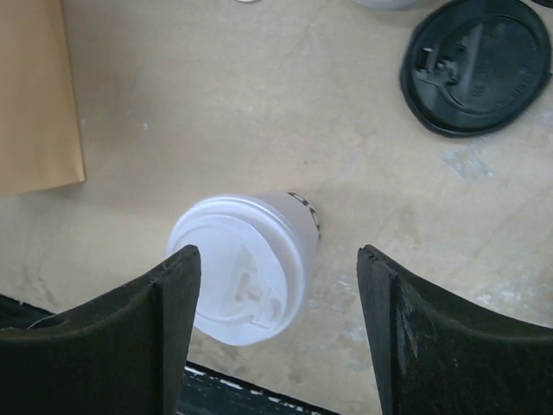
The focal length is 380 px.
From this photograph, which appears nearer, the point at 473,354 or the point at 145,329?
the point at 473,354

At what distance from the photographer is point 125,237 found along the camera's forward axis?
0.38 m

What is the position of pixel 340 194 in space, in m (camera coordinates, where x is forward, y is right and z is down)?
(0.302, 0.052, -0.011)

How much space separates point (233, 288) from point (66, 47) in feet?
0.98

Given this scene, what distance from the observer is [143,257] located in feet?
1.24

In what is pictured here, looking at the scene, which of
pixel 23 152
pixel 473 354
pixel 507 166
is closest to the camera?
pixel 473 354

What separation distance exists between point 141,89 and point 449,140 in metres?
0.26

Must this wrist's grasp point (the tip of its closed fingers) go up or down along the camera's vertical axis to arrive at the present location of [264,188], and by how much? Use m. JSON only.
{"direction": "up", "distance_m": 0.033}

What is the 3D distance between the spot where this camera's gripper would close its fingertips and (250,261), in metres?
0.06

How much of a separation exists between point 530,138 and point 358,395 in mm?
254

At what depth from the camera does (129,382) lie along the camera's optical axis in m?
0.08

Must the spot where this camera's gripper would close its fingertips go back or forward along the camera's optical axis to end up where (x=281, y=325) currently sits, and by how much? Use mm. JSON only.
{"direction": "forward", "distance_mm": 56}

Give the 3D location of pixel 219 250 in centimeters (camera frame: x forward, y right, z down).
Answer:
(21.0, -3.2, 2.4)

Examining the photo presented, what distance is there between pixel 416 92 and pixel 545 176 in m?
0.11

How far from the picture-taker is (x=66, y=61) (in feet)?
1.16

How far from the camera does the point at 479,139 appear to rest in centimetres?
26.3

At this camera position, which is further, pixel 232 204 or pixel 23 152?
pixel 23 152

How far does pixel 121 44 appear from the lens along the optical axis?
33.6 centimetres

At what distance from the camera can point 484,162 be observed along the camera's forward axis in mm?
265

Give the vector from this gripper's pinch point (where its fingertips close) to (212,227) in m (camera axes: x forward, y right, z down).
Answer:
(0.059, -0.036, -0.006)

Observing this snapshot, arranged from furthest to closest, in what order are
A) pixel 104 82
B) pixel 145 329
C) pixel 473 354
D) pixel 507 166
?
pixel 104 82 > pixel 507 166 > pixel 145 329 > pixel 473 354

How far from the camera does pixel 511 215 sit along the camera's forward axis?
267 mm

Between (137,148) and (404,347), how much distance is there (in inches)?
12.63

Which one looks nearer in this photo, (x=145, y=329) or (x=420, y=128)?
(x=145, y=329)

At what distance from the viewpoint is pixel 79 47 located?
13.80 inches

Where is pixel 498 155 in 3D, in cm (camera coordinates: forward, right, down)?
(26.2, 15.7, -3.7)

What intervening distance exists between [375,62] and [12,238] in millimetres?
432
